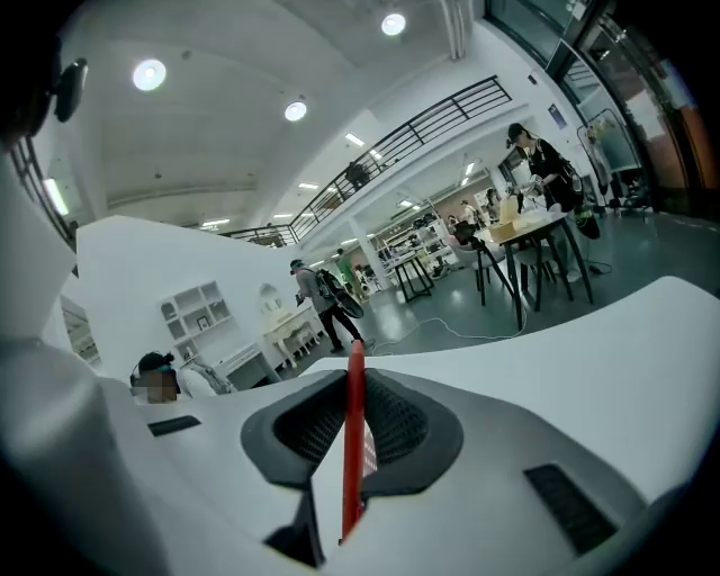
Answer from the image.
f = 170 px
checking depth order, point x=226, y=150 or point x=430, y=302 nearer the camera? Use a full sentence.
From the camera's viewpoint, the closer of point x=226, y=150 and point x=430, y=302 is point x=430, y=302.
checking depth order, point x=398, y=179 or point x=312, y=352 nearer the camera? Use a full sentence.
From the camera's viewpoint, the closer of point x=398, y=179 and point x=312, y=352 is point x=312, y=352.
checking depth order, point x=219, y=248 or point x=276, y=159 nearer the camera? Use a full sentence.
From the camera's viewpoint, the closer of point x=219, y=248 and point x=276, y=159 is point x=219, y=248.
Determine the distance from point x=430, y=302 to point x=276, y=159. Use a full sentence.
Point x=276, y=159 lies at a distance from point x=430, y=302 of about 6.5 m.
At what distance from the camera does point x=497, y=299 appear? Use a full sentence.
In this image, the depth of point x=497, y=299 is roughly 1.6 m.
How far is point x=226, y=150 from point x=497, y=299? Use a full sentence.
A string stretched from point x=226, y=150 to point x=497, y=299 would measure 7.2 m.
